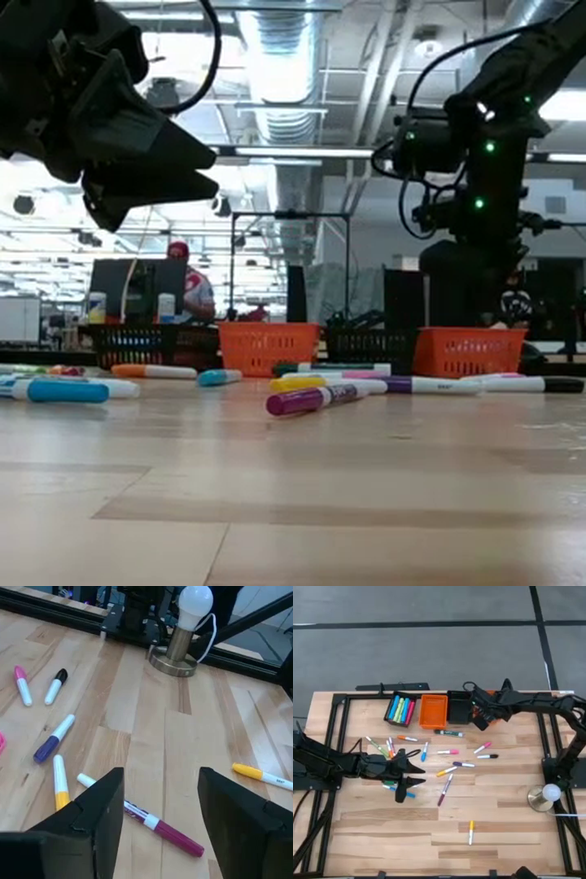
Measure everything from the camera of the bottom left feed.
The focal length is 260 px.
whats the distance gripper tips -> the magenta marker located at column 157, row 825 About 143 millimeters straight-line.
